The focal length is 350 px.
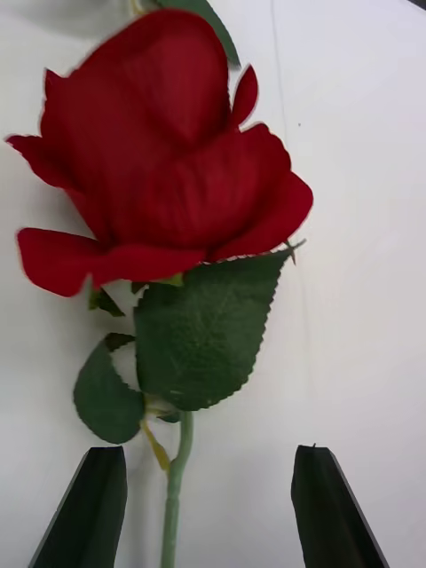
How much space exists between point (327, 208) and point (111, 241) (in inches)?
5.91

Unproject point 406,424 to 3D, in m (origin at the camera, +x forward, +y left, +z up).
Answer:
(0.222, -0.126, -0.091)

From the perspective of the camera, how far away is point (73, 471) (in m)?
0.131

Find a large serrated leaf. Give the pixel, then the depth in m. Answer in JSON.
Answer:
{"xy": [204, 332], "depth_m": 0.109}

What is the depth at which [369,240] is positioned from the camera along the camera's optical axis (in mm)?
225

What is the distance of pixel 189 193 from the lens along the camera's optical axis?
0.294 ft

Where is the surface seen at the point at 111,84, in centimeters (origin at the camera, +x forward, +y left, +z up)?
(8.5, 2.5, 4.9)

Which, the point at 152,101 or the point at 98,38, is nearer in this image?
the point at 152,101

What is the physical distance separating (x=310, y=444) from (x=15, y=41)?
23.0 centimetres

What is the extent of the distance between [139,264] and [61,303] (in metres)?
0.064

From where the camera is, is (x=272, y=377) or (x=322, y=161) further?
(x=322, y=161)

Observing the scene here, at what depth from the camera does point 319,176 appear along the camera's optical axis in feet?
0.688

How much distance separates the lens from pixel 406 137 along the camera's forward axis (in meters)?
0.257

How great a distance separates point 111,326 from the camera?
0.470 ft

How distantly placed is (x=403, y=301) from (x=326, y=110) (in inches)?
5.34

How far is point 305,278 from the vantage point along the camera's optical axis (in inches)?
7.71

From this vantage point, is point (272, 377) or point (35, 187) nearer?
point (35, 187)

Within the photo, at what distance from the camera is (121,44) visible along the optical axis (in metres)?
0.087
